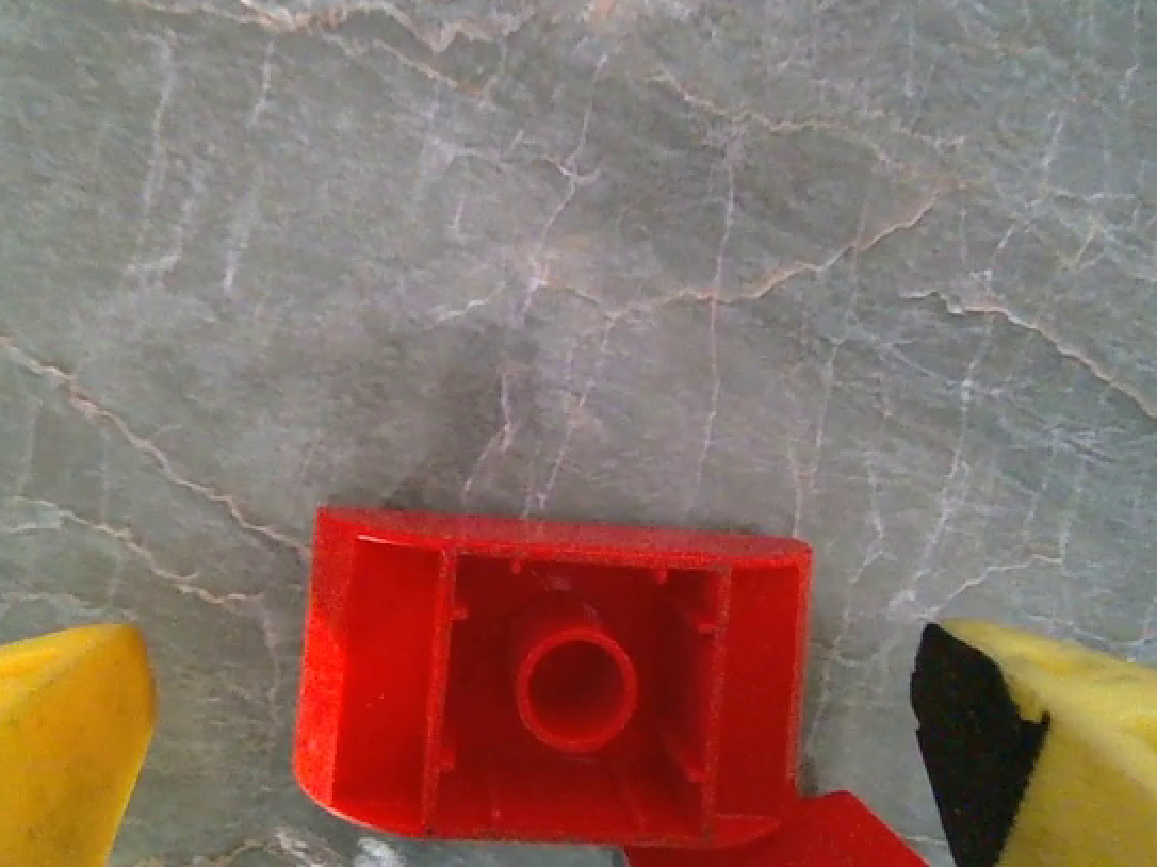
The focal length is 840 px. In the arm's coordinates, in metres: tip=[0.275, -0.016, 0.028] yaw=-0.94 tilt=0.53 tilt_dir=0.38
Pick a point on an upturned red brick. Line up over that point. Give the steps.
Upturned red brick: pixel (555, 676)
Spot straight below the gripper: (522, 667)
Error right in the picture ≈ 0.004 m
Error up in the picture ≈ -0.002 m
Picture right, in the arm's axes = (cos(yaw), sin(yaw)) = (cos(-0.94), sin(-0.94)) = (0.590, -0.808)
Picture up, in the arm's axes = (-sin(yaw), cos(yaw)) = (0.808, 0.590)
Move = error right · picture right + error up · picture up = 0.004 · (0.590, -0.808) + (-0.002) · (0.808, 0.590) = (0.001, -0.004) m
Target = tip + move = (0.275, -0.016) + (0.001, -0.004) = (0.276, -0.020) m
Length of the move = √(0.001² + (-0.004)²) = 0.004 m
Lined up before moving (within 0.02 m)? 0.004 < 0.02, so yes
